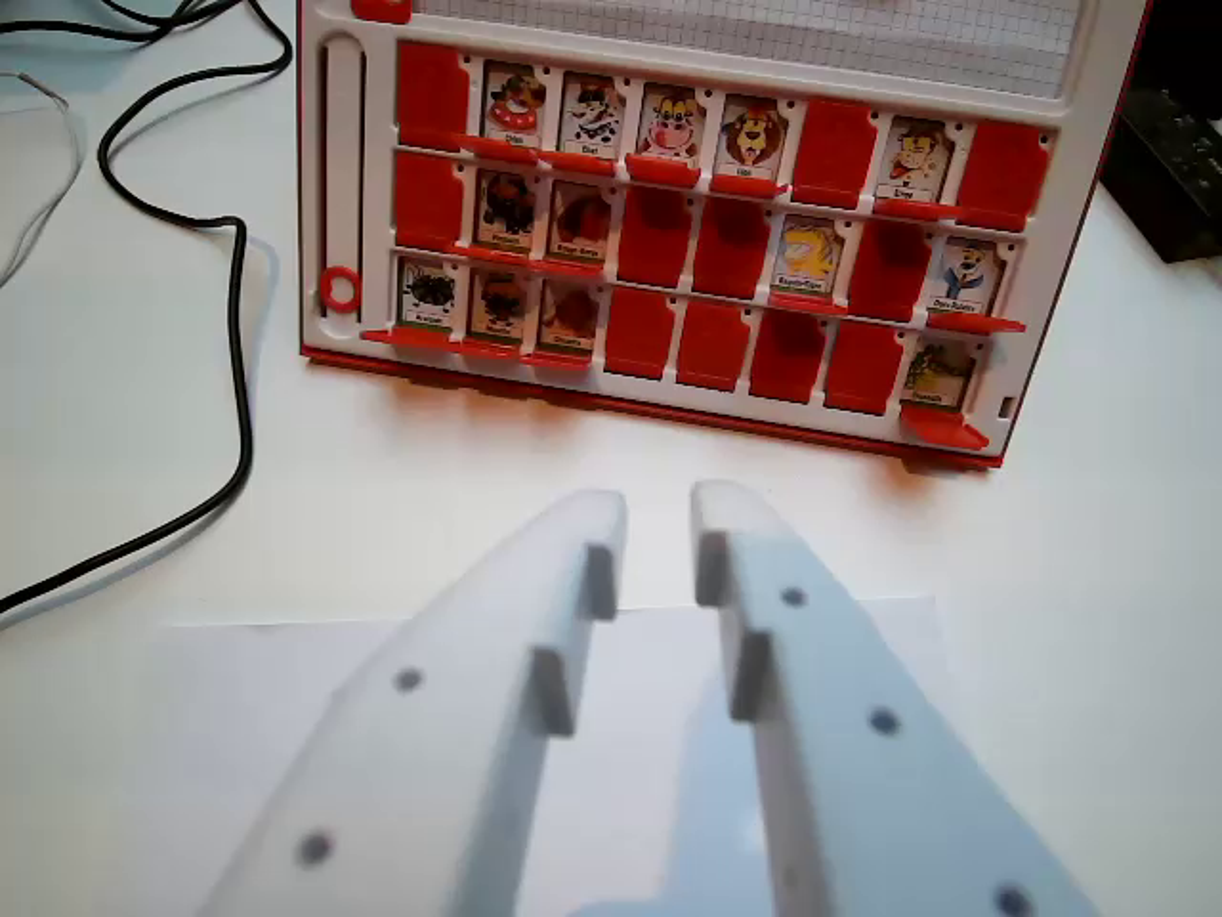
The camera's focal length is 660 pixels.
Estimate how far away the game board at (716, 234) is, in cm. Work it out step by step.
Real size ≈ 30.5 cm
Opposite edges: (300, 234), (1075, 234)
Apparent size = 1075 - 300 = 775 px
Distance from the camera = focal length * real size / apparent size = 660 * 30.5 / 775 = 26.0 cm
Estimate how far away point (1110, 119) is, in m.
0.23
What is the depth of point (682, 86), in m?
0.25
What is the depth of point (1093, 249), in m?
0.35
